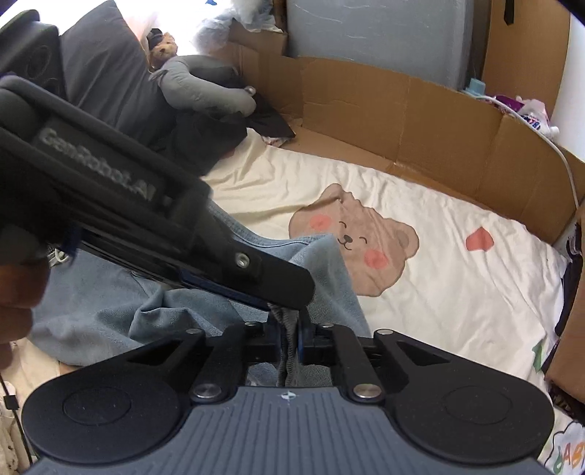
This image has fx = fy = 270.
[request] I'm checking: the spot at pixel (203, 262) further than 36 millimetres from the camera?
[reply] yep
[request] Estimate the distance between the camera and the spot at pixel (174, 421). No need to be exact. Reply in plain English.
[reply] I'd say 43 millimetres.
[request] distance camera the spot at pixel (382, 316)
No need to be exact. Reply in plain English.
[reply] Roughly 343 millimetres from the viewpoint.
